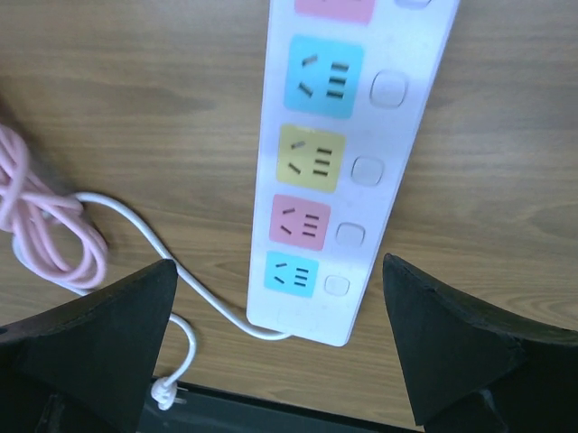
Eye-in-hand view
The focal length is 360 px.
point <110, 29> camera distance = 20.6cm
point <364, 404> camera distance = 35.0cm
point <84, 392> camera distance = 8.5cm
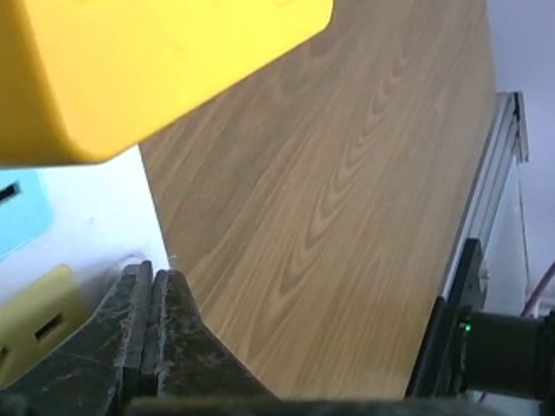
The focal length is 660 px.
point <355, 194> camera distance = 35.7cm
point <197, 245> camera distance = 22.7cm
point <118, 112> camera distance = 6.6cm
